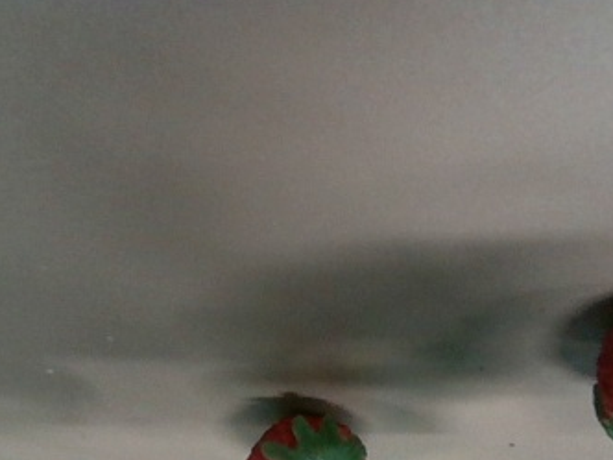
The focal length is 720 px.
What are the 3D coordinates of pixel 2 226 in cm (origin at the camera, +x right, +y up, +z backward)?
(-5.9, 0.1, -13.9)

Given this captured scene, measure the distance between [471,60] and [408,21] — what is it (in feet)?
0.038

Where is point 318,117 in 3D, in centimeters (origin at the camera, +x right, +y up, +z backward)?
(0.2, 1.8, -11.7)

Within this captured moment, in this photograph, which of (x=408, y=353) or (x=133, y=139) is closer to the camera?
(x=133, y=139)

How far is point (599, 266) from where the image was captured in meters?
0.136

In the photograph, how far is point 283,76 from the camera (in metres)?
0.112

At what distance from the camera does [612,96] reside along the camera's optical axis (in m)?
0.110

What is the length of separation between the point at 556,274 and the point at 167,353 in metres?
0.087

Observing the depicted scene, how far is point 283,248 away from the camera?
0.453 feet

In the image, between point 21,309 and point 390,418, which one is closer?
point 21,309

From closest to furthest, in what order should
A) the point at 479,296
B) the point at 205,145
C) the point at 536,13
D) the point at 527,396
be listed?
the point at 536,13 < the point at 205,145 < the point at 479,296 < the point at 527,396

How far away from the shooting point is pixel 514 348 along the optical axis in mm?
155

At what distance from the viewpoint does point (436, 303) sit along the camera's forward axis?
0.481 feet

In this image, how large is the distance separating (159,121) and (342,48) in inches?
1.31

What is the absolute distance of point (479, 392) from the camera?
6.60 inches

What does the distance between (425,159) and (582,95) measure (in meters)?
0.027

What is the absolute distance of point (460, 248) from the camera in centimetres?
13.5

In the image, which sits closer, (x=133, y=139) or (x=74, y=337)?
(x=133, y=139)

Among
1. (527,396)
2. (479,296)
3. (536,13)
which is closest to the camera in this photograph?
(536,13)

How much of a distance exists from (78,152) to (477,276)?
3.07 inches

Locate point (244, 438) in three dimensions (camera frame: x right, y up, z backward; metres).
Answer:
(-0.016, -0.055, -0.189)

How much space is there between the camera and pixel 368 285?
14.4 centimetres
